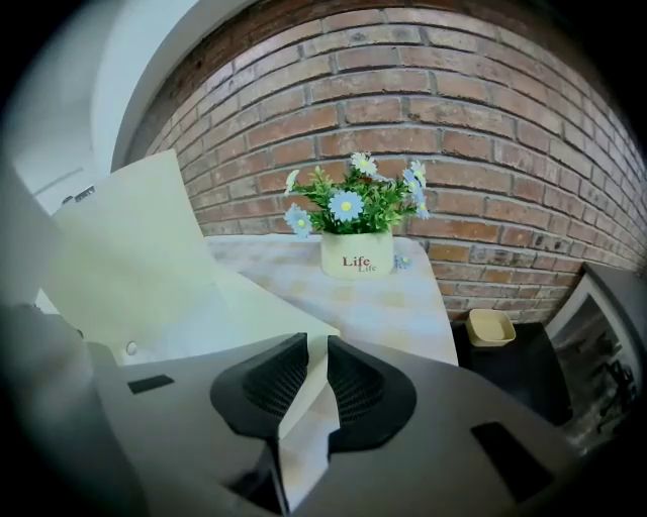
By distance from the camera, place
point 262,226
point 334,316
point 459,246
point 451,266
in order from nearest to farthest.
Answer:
point 334,316 < point 459,246 < point 451,266 < point 262,226

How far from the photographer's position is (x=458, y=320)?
396 mm

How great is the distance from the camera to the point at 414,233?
0.315 m

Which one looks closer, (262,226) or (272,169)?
(272,169)

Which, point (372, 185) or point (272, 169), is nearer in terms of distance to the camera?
point (372, 185)

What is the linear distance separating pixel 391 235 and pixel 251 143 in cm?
39.4

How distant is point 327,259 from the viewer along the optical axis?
244 millimetres

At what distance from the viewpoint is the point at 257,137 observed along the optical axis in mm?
300

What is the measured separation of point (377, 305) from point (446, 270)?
0.927 feet

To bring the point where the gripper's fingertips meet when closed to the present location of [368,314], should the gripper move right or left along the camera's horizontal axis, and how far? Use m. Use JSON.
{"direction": "right", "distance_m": 0.067}

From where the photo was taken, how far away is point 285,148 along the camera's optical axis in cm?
30.1

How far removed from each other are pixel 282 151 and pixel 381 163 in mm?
222

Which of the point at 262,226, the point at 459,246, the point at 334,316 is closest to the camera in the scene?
the point at 334,316

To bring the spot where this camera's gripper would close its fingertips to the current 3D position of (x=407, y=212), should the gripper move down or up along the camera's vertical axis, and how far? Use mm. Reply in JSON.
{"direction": "up", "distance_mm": 119}

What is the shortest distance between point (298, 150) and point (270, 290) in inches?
11.83

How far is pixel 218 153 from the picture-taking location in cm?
34.9

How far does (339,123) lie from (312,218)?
0.223 meters

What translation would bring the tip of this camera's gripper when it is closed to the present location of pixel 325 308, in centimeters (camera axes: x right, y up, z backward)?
(1.1, -1.6, -9.9)

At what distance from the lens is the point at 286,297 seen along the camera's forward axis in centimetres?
23.5

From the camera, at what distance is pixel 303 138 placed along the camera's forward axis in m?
0.279

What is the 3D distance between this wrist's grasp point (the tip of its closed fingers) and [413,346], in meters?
0.122

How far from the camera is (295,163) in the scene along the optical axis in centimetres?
31.4

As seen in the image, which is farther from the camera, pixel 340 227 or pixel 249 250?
pixel 249 250

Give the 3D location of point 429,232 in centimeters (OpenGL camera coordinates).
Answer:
(24.3, 5.9, -30.3)

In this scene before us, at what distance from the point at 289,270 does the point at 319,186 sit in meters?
0.176

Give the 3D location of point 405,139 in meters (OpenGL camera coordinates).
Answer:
(0.158, 0.225, -0.224)

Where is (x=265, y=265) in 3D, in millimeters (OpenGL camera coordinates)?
(-124, -14, -324)
